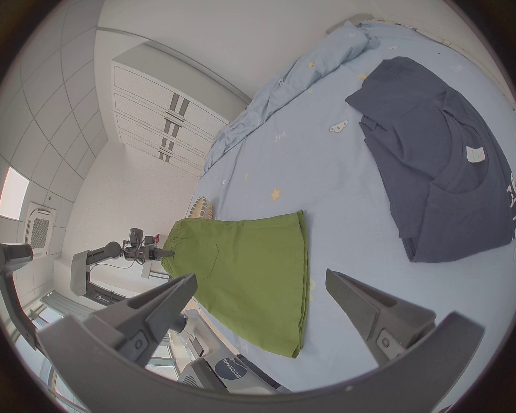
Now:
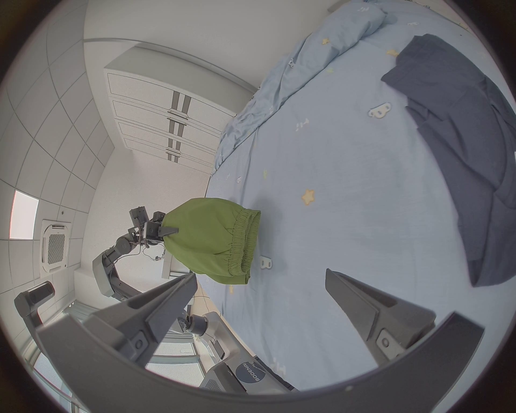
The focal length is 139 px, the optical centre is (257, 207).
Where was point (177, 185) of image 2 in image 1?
[166, 184]
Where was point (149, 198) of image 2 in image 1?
[136, 194]
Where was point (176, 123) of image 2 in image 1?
[172, 124]
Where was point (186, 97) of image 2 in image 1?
[185, 100]
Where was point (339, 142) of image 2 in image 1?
[304, 151]
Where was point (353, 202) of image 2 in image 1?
[306, 197]
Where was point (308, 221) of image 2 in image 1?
[273, 213]
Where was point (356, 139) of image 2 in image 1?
[316, 149]
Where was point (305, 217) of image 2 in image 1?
[271, 210]
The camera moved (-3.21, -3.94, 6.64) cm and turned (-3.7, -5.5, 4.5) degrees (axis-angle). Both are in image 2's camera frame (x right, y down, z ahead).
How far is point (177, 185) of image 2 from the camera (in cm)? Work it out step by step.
Match in image 1: (166, 184)
Lens distortion: too large to triangulate
Depth by eye ~ 256.1 cm
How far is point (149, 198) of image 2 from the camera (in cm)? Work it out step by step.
Match in image 1: (136, 194)
Lens distortion: too large to triangulate
Depth by eye ~ 251.4 cm
